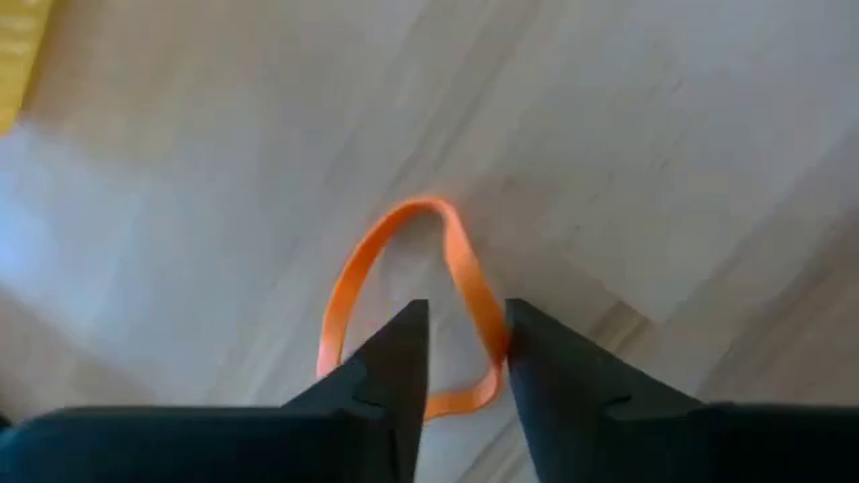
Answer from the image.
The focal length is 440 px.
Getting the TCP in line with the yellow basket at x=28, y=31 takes 11.9 centimeters left and 7.0 centimeters up.
